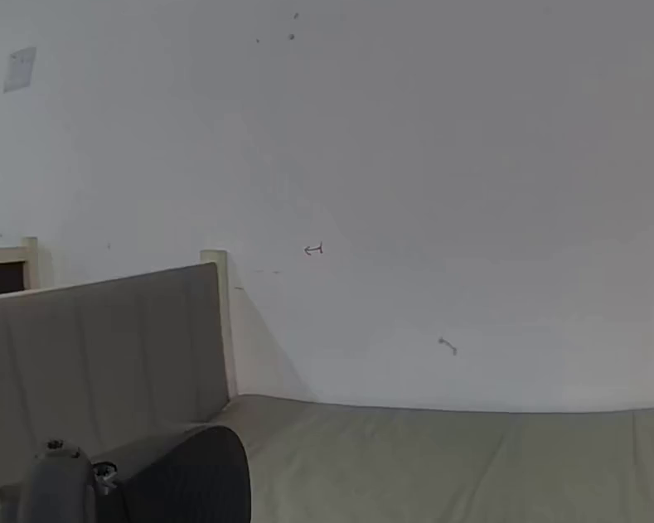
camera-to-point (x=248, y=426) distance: 1096 millimetres
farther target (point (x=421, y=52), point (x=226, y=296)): Point (x=226, y=296)
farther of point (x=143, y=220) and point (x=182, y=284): Point (x=143, y=220)
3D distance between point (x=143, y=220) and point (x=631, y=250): 1347 millimetres
